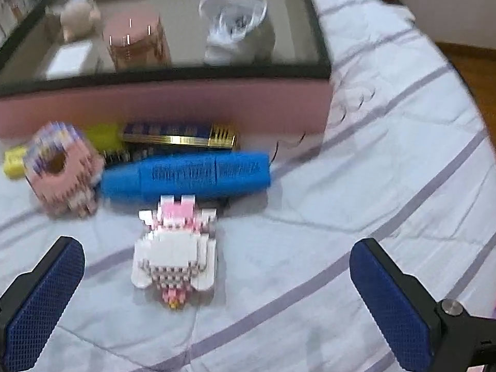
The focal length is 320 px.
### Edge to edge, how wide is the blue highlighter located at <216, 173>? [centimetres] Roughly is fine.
The blue highlighter located at <216, 173>: about 2 centimetres.

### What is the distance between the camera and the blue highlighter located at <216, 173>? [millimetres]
177 millimetres from the camera.

